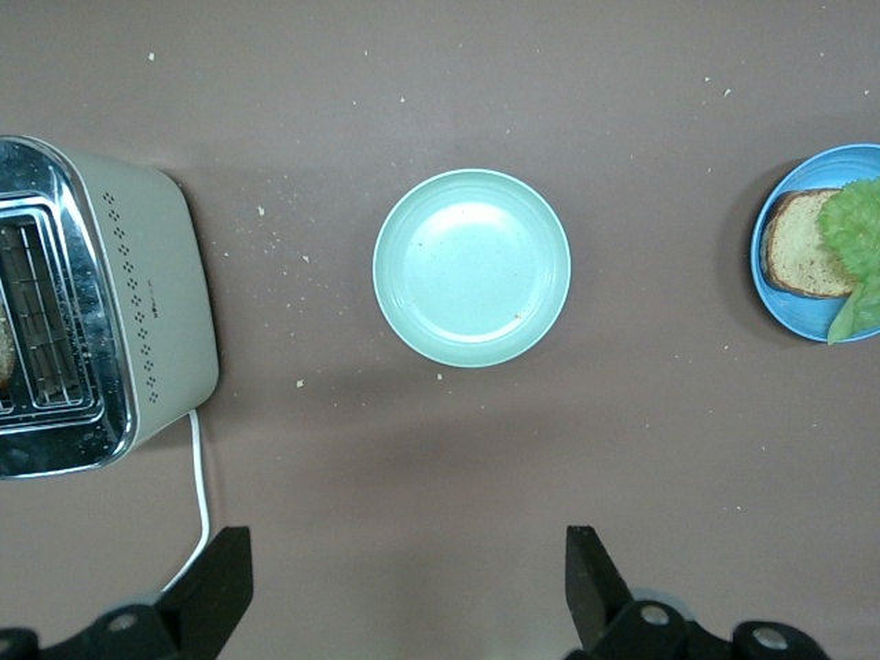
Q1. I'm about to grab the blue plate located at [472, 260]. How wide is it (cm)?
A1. about 19.7 cm

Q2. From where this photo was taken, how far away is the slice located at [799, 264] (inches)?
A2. about 21.1 in

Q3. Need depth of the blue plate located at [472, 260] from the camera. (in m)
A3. about 0.550 m

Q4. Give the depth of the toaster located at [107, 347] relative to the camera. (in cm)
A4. about 38.6 cm

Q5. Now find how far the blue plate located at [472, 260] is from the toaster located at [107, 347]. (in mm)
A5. about 331 mm

